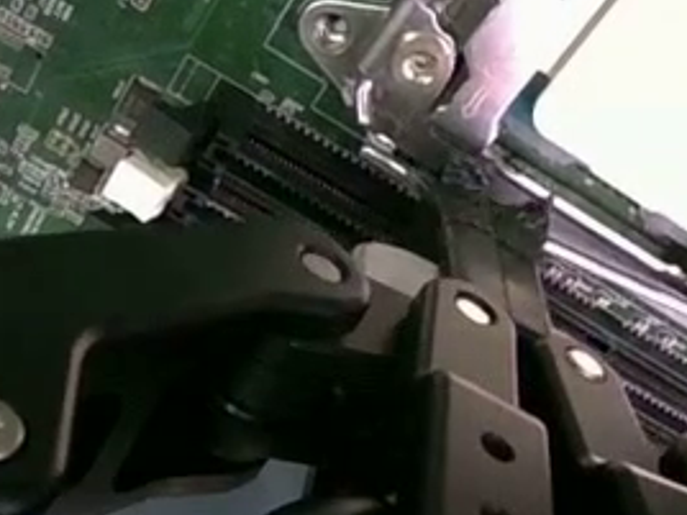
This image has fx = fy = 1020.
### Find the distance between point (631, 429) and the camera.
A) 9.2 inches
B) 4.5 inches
B

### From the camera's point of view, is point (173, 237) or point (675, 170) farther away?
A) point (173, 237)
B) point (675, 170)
B

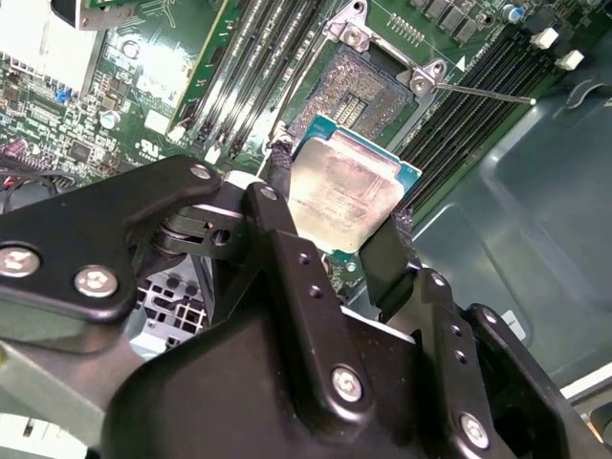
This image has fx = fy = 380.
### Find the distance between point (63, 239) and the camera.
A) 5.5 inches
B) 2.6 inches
B

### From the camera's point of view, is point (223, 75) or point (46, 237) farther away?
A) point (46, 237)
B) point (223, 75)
B

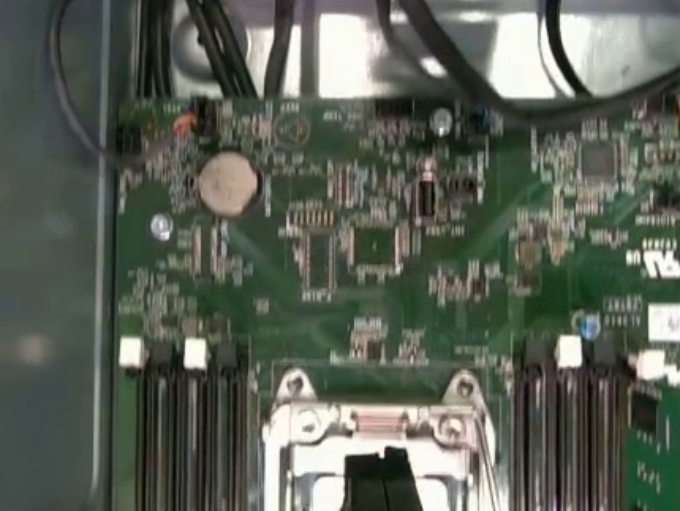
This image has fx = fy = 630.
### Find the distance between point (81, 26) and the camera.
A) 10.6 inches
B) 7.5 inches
B

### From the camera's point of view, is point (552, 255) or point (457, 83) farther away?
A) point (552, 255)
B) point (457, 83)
A

